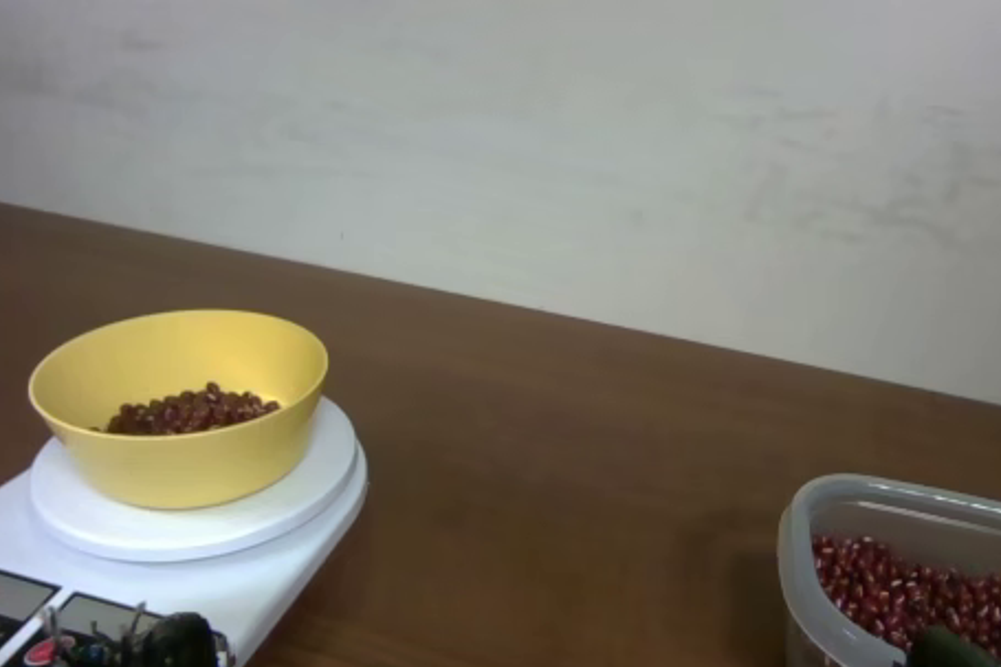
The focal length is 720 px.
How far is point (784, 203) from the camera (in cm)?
56.0
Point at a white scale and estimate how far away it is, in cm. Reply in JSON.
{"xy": [47, 547], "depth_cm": 29.6}
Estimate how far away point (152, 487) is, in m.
0.29
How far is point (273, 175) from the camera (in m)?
0.65
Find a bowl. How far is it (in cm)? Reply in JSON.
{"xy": [155, 355], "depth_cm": 35.9}
